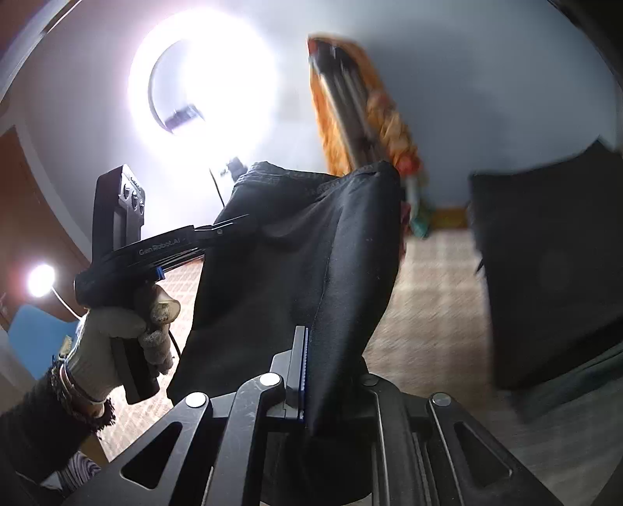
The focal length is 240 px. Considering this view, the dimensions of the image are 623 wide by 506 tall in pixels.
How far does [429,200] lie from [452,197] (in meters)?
0.045

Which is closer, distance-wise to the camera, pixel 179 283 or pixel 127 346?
pixel 127 346

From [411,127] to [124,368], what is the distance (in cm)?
45.2

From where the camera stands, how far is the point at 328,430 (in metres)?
0.073

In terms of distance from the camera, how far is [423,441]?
5.6 cm

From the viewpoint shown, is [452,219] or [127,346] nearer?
[127,346]

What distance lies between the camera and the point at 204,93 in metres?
0.298

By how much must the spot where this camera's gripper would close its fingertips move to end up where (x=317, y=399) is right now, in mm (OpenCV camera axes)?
(2, 12, -52)

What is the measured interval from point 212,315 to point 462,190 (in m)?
0.405

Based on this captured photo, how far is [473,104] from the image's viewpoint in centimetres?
24.4

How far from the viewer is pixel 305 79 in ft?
0.887

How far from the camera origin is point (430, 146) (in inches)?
12.23

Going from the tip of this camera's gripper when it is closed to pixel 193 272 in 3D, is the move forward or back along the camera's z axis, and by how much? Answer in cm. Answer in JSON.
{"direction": "forward", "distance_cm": 49.7}

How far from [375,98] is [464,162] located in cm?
19.8

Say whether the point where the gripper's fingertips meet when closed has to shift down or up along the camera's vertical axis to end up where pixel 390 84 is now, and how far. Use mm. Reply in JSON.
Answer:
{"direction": "up", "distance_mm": 310}

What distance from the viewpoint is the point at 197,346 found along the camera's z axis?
16.2 cm

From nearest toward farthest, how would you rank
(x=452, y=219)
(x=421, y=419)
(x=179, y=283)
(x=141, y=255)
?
(x=421, y=419), (x=141, y=255), (x=452, y=219), (x=179, y=283)

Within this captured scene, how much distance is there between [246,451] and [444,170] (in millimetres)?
417

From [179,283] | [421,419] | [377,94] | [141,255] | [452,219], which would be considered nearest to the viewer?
[421,419]

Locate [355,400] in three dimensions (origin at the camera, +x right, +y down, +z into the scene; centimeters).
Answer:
(1.7, 4.9, 7.7)

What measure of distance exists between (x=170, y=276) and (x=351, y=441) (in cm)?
76.1

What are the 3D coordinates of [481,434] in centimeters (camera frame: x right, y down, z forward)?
(5.1, 5.0, 4.4)

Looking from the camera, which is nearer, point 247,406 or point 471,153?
point 247,406

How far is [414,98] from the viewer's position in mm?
272

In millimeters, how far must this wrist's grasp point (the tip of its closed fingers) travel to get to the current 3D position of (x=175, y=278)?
661

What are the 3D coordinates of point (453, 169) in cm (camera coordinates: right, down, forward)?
(23.4, -15.8, 31.9)

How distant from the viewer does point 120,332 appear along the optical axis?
0.124m
